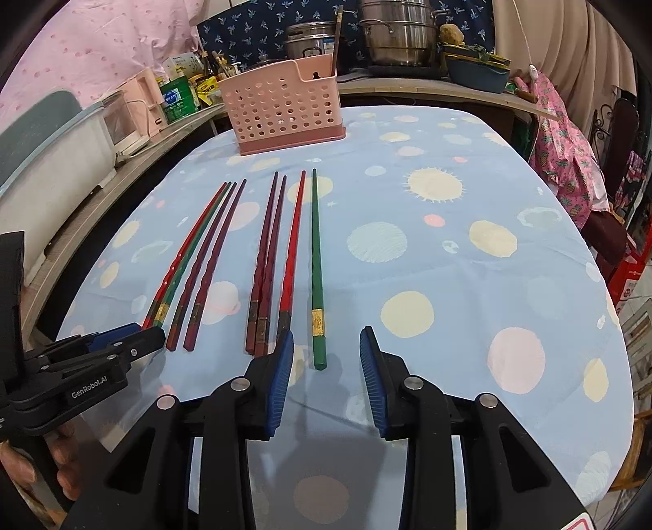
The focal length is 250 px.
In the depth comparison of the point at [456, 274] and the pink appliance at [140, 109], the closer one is the point at [456, 274].
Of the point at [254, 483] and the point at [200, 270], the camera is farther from the point at [200, 270].
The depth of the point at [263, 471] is 10.8 centimeters.
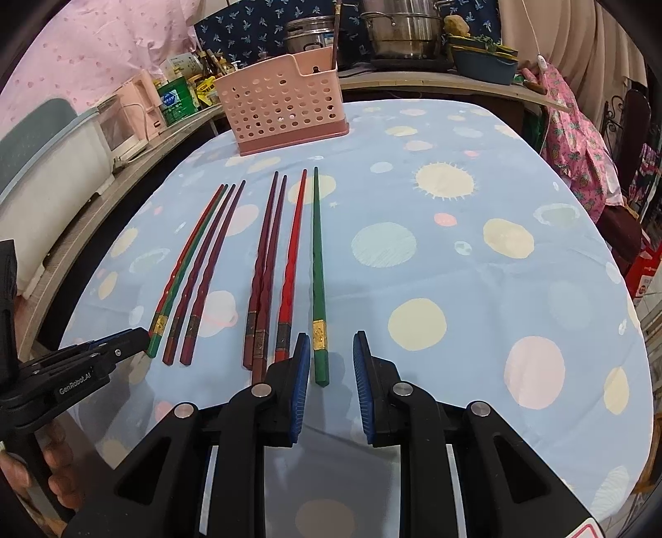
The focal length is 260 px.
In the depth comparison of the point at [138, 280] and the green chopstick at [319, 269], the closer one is the green chopstick at [319, 269].
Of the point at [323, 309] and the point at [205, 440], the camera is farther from the point at [323, 309].
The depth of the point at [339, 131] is 34.4 centimeters.
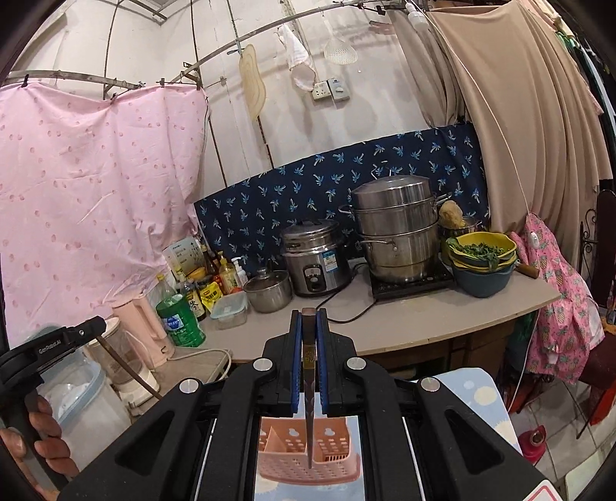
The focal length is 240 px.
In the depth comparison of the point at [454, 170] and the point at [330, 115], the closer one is the point at [454, 170].
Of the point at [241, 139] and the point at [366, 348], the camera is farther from the point at [241, 139].
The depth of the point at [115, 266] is 65.1 centimeters.
